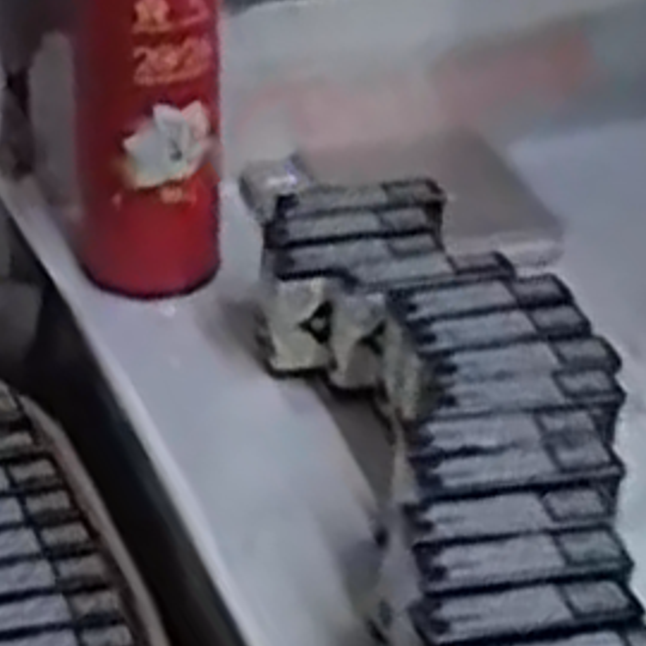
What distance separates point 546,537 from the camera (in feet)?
1.861

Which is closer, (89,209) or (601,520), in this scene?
(601,520)

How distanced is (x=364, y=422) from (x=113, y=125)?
0.169 metres

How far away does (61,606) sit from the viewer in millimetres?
643

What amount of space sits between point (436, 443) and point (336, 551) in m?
0.065

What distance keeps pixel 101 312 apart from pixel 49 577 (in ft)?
0.504

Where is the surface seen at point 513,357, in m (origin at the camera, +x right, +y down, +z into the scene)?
(0.072, 0.013, 0.649)

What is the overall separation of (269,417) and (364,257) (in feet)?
0.255

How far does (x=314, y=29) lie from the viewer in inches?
33.22

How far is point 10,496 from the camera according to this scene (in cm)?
69.8

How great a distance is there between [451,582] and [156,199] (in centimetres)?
26.9

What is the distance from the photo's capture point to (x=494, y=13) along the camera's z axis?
87.1 centimetres

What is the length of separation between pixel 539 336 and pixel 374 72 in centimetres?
23.6

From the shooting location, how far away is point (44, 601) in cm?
64.3

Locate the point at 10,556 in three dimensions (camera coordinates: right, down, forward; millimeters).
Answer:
(-123, 92, 665)

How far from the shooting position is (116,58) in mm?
719

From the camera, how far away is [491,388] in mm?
627

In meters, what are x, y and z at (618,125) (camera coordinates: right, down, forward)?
(0.159, -0.107, 0.929)

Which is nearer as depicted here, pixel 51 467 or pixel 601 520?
pixel 601 520

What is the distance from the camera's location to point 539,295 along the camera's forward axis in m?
0.695
